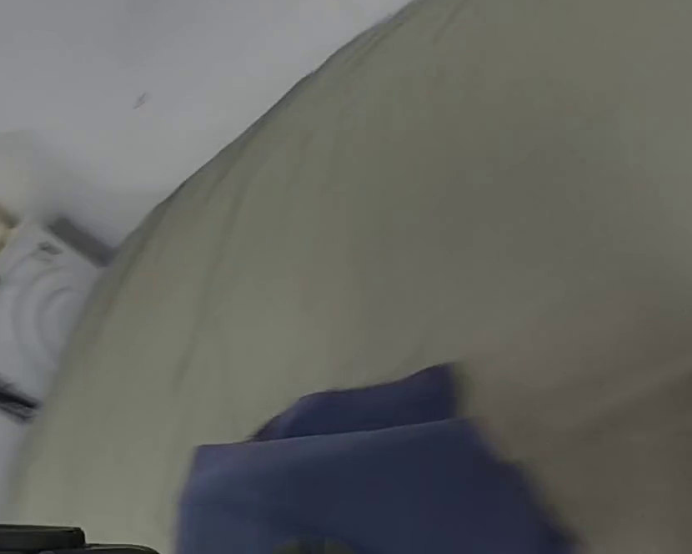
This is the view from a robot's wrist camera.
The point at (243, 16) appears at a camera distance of one hundred five centimetres.
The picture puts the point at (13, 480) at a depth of ninety-two centimetres.
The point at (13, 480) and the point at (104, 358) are fifty-two centimetres apart.
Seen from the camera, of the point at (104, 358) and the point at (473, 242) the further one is the point at (104, 358).
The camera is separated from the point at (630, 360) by nineteen centimetres.
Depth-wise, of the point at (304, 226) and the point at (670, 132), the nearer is the point at (670, 132).
